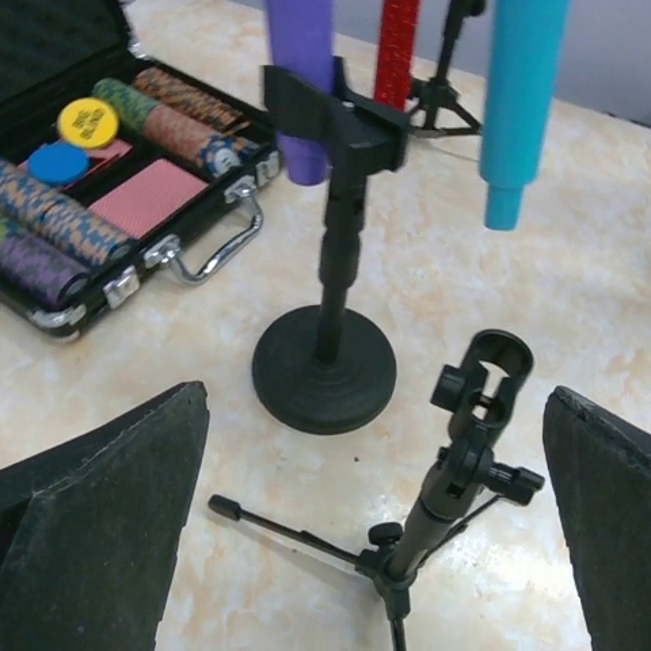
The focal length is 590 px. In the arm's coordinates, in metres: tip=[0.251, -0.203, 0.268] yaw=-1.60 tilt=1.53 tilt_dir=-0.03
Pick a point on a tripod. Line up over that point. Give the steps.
Tripod: pixel (465, 471)
Going straight down, the gripper lands at: (343, 618)
Gap right in the picture: about 0.039 m
Gap up in the picture: about 0.011 m
Picture right, in the arm's axes = (cos(yaw), sin(yaw)) = (cos(-1.60), sin(-1.60)) = (-0.029, -1.000)
Picture up, in the arm's axes = (-sin(yaw), cos(yaw)) = (1.000, -0.029)
Move = gap right * picture right + gap up * picture up = 0.039 * (-0.029, -1.000) + 0.011 * (1.000, -0.029) = (0.010, -0.039) m
Goal = tip + move = (0.251, -0.203) + (0.010, -0.039) = (0.261, -0.242) m
Length of the move = sqrt(0.010^2 + (-0.039)^2) = 0.040 m
Lined up already (within 0.02 m)? 0.040 >= 0.02, so no
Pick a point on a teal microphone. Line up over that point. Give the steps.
Teal microphone: pixel (517, 102)
Going straight down, the gripper lands at: (343, 618)
Gap right in the picture: about 0.072 m
Gap up in the picture: about 0.176 m
Picture right, in the arm's axes = (cos(yaw), sin(yaw)) = (cos(-1.60), sin(-1.60)) = (-0.029, -1.000)
Picture up, in the arm's axes = (-sin(yaw), cos(yaw)) = (1.000, -0.029)
Move = gap right * picture right + gap up * picture up = 0.072 * (-0.029, -1.000) + 0.176 * (1.000, -0.029) = (0.174, -0.077) m
Goal = tip + move = (0.251, -0.203) + (0.174, -0.077) = (0.425, -0.280) m
Length of the move = sqrt(0.174^2 + (-0.077)^2) = 0.190 m
Lined up already (within 0.02 m)? 0.190 >= 0.02, so no
